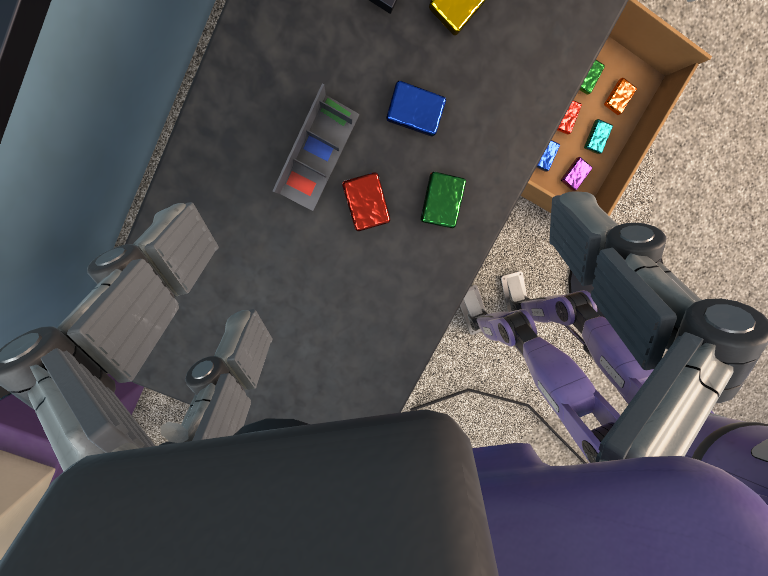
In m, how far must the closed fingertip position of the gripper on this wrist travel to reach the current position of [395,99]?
0.715

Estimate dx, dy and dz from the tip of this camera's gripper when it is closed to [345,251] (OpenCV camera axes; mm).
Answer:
(-87, -66, 687)

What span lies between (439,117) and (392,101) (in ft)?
0.335

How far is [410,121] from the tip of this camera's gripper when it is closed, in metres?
0.707

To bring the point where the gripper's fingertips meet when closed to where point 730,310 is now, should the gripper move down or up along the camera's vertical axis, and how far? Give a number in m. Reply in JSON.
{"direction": "down", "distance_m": 0.020}

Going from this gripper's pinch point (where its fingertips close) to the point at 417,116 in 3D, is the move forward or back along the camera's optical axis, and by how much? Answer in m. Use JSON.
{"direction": "forward", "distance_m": 0.624}

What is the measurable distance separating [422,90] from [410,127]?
74mm

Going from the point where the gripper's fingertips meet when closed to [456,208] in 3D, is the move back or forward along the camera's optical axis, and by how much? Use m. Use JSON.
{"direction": "forward", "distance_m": 0.668}

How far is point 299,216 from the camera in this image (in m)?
0.816

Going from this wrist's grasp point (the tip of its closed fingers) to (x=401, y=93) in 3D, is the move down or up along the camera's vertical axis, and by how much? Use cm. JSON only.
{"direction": "up", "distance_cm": 37.8}

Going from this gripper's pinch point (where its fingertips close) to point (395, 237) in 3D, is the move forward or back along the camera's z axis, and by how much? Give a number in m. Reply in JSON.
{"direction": "forward", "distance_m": 0.693}

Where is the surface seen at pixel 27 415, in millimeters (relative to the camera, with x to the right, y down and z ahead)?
(-1078, 385, 1143)

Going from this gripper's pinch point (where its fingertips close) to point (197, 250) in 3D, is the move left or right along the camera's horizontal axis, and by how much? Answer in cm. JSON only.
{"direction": "left", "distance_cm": 6.8}

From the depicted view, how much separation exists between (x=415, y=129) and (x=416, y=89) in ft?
0.247

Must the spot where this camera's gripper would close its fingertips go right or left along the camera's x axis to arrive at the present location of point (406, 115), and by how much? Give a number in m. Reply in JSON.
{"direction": "right", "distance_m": 0.045}

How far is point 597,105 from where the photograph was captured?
5.033 feet

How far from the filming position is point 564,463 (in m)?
1.867

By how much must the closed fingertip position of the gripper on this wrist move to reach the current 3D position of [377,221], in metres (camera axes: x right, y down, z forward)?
(-0.015, -0.127, 0.656)

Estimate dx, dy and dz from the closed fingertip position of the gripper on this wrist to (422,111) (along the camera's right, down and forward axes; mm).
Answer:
(78, -347, 623)

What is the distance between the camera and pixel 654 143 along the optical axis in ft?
5.259
